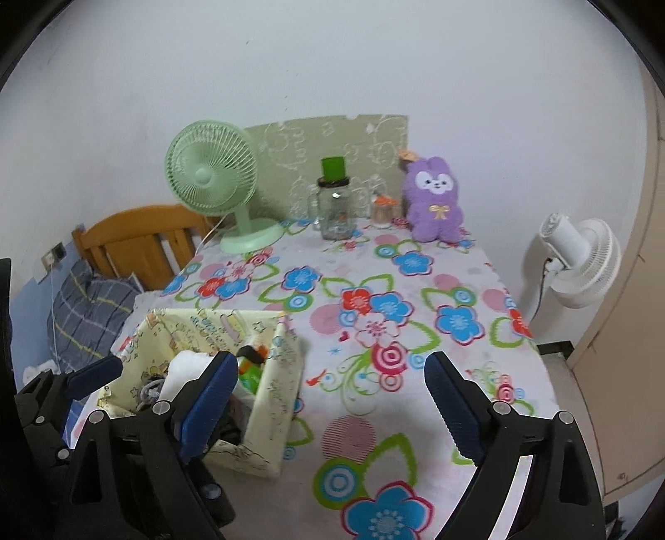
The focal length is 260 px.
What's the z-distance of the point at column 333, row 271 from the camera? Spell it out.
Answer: four hundred ninety-five millimetres
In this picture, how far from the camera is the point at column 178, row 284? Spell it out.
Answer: five hundred ten millimetres
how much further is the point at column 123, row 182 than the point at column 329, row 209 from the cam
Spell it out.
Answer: one hundred sixteen millimetres
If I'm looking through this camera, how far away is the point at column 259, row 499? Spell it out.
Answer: one hundred eighty-three millimetres
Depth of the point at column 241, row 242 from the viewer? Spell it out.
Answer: five hundred eighty-seven millimetres
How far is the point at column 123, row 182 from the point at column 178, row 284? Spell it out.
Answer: five hundred ninety-nine millimetres
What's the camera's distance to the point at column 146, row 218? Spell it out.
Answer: seven hundred twenty-two millimetres
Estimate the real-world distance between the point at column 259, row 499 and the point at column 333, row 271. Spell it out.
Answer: four hundred three millimetres
